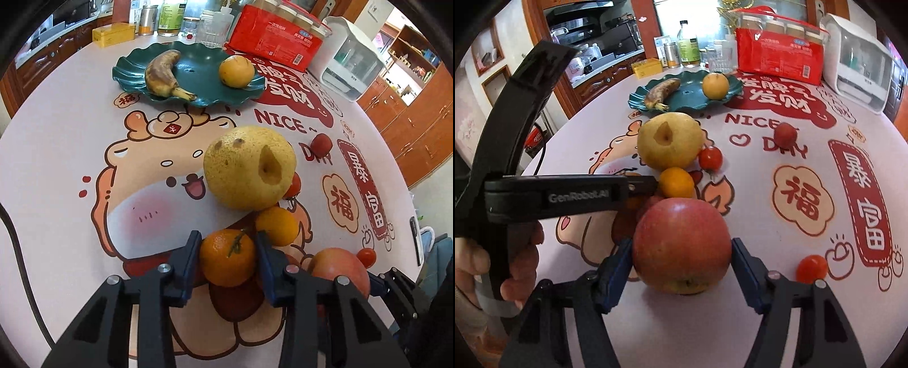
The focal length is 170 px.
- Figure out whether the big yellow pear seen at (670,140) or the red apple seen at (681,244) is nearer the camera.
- The red apple
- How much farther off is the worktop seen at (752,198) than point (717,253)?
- Roughly 72mm
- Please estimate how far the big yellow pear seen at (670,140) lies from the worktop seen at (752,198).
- Roughly 100mm
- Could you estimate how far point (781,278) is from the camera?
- Roughly 67mm
